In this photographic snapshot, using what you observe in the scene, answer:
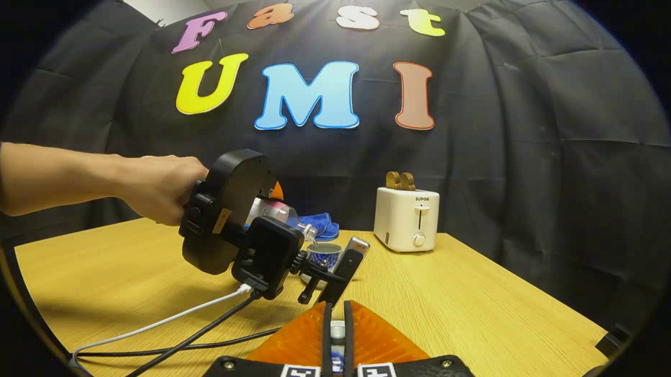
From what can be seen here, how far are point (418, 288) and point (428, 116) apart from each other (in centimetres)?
67.1

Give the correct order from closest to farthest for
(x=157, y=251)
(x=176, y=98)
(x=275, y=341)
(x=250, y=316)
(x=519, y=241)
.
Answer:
(x=275, y=341)
(x=250, y=316)
(x=157, y=251)
(x=519, y=241)
(x=176, y=98)

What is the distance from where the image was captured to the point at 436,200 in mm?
517

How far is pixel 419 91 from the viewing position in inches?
29.44

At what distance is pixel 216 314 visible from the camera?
224 millimetres

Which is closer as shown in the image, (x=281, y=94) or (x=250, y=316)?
(x=250, y=316)

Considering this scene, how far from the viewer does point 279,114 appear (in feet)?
2.444

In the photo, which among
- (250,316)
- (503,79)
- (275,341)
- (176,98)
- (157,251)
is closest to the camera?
(275,341)

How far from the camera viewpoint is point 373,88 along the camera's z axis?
746 millimetres

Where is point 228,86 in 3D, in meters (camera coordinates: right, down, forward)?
(-0.405, -0.452, 0.737)

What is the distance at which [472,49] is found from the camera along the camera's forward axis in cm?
70.4

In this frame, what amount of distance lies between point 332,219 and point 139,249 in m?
0.598

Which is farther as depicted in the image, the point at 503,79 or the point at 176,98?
the point at 176,98

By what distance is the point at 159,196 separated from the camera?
6.41 inches

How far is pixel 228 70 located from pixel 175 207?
2.764 ft

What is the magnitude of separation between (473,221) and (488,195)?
0.118 metres

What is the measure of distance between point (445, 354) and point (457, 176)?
712mm

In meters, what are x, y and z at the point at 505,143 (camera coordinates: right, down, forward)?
(0.594, -0.191, 0.639)

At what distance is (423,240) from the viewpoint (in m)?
0.511

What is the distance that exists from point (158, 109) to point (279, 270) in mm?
1034

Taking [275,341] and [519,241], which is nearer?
[275,341]

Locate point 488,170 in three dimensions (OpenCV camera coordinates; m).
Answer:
(0.535, -0.081, 0.684)

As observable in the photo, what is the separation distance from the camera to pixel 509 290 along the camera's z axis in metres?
0.278
